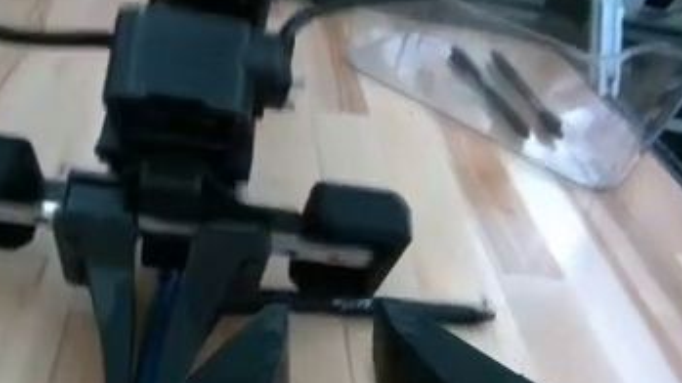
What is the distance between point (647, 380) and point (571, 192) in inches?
6.23

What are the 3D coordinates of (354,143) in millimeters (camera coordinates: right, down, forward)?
(8, -32, 430)

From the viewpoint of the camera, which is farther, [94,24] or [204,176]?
[94,24]

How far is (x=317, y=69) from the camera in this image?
1.668ft

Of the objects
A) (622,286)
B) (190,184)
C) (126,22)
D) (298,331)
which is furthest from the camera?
(622,286)

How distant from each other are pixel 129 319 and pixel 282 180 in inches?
6.21

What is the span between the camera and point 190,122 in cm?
21.3

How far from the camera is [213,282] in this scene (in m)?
0.238

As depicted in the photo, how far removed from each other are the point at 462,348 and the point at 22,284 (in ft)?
0.770

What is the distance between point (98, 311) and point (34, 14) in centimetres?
33.6

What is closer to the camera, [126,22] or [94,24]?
[126,22]

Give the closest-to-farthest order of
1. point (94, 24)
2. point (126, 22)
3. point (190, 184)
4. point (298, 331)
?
point (126, 22) → point (190, 184) → point (298, 331) → point (94, 24)

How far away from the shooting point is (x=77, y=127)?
14.40 inches

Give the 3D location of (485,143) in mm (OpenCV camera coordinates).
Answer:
(103, -34, 474)

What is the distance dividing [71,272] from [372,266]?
0.123m

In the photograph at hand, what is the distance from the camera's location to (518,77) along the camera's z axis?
18.72 inches

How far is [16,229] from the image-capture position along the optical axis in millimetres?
245

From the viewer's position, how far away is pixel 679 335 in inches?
13.74

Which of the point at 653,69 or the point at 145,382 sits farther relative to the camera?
the point at 653,69

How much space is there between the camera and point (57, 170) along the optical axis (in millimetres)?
329

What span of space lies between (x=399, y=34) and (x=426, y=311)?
0.283 meters

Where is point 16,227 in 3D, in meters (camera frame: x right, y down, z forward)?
(-0.132, 0.015, 0.244)

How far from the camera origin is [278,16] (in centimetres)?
58.5
